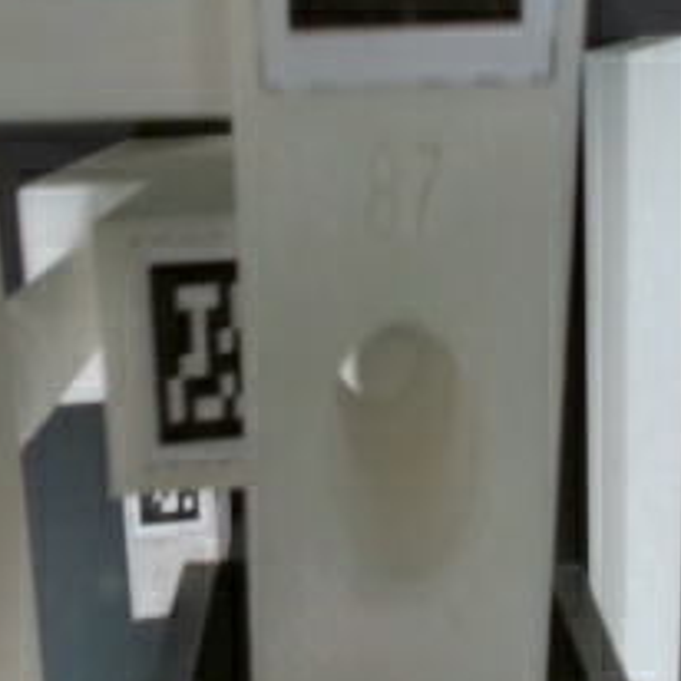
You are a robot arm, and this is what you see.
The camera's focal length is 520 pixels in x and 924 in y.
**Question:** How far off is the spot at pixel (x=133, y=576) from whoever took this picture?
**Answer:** 18.4 centimetres.

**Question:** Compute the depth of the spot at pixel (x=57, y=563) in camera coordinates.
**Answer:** 21.7 centimetres.

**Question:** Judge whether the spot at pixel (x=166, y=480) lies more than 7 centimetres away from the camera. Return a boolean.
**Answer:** True

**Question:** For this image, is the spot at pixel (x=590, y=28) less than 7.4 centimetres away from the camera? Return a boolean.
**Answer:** False

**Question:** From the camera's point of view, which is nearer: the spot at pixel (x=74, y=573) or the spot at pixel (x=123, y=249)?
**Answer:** The spot at pixel (x=123, y=249).

